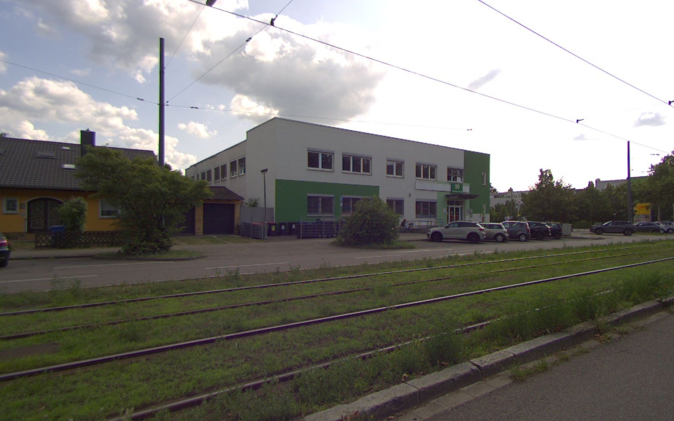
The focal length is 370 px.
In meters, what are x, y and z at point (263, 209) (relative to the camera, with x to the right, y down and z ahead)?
(-5.87, -0.06, 30.23)

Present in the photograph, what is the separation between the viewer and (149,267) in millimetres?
11613

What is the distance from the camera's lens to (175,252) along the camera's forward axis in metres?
15.3

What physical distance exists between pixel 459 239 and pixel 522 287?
19.5 meters

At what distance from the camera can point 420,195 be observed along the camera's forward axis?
40084 mm

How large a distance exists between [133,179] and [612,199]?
69545 mm

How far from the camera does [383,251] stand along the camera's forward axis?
17042 mm

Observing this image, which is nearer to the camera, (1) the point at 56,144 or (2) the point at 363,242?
(2) the point at 363,242

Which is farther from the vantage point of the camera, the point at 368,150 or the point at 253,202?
the point at 368,150

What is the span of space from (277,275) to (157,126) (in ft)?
52.4

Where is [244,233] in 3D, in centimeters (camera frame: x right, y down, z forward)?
(-686, 163, 2788)

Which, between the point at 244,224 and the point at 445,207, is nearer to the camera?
the point at 244,224

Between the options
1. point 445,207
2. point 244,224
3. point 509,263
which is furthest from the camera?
point 445,207

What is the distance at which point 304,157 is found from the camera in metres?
32.1

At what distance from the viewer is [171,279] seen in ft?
27.9

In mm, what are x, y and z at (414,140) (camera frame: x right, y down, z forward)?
(8257, -7161, 39600)

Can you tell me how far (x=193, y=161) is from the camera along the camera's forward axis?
51818mm

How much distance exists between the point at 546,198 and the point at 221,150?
41.0 metres

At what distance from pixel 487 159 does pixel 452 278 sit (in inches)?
1655

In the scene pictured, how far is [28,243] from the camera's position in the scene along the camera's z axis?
1971cm

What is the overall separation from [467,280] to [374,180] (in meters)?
28.1

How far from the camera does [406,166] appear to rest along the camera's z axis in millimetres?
38935

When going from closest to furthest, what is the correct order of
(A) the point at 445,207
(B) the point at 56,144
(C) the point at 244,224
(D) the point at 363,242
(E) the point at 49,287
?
(E) the point at 49,287 → (D) the point at 363,242 → (C) the point at 244,224 → (B) the point at 56,144 → (A) the point at 445,207
